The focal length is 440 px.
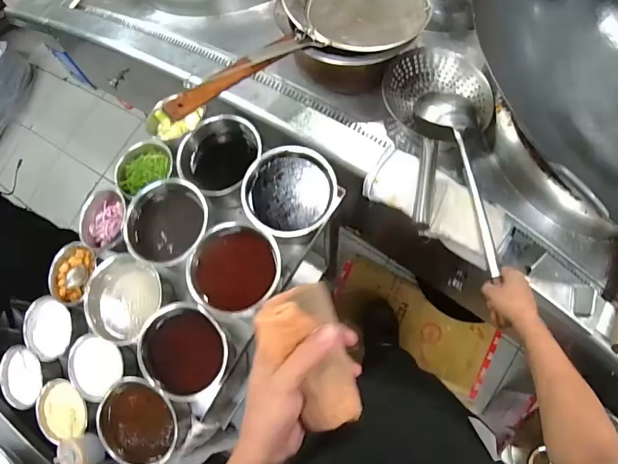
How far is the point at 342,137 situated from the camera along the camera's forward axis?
2.999 ft

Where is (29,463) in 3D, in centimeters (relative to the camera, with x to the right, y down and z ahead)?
(-57.5, 43.0, 66.0)

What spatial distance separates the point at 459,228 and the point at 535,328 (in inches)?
10.49

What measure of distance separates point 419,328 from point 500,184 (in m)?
0.785

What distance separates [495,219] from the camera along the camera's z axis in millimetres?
774

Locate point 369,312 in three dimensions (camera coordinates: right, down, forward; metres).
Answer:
(0.217, 0.286, 1.547)

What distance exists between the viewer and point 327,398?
0.358 metres

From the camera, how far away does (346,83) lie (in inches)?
37.03

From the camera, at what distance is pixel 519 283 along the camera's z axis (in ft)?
2.116

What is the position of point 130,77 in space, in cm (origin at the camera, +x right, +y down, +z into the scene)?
(-76.5, -69.6, 171.9)

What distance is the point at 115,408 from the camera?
67.6 centimetres

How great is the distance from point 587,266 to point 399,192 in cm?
46.5

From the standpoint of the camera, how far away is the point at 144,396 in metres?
0.684

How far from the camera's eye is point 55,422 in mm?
693

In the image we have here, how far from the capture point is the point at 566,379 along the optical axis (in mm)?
473
